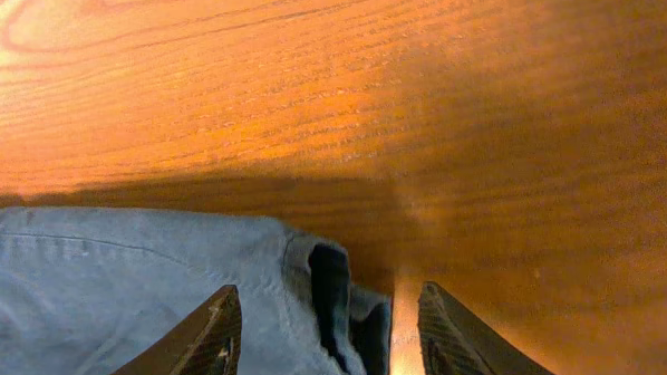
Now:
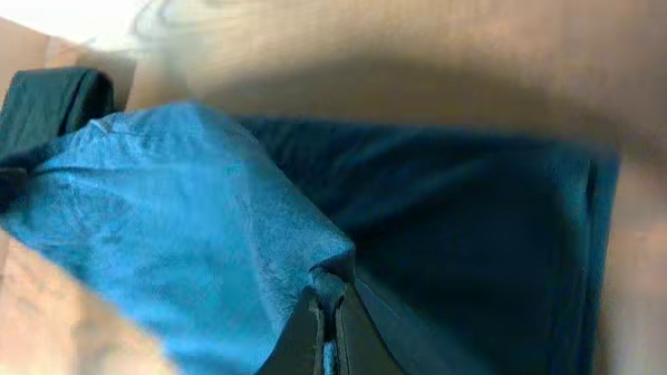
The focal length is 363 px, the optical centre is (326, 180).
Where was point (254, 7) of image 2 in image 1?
[0, 80]
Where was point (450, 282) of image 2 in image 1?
out of view
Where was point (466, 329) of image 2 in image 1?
out of view
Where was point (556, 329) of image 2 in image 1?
out of view
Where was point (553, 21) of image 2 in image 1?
[290, 132]
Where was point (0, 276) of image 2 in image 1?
out of view
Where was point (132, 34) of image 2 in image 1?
out of view
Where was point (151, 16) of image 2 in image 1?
out of view
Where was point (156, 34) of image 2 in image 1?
out of view
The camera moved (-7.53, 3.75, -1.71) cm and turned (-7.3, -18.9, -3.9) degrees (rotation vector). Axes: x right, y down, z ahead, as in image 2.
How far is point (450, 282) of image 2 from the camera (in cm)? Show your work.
In image 1: out of view, so can't triangulate
Estimated depth ≈ 20.0 cm
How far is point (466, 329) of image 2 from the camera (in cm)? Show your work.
In image 1: out of view, so can't triangulate
Estimated depth ≈ 19.0 cm
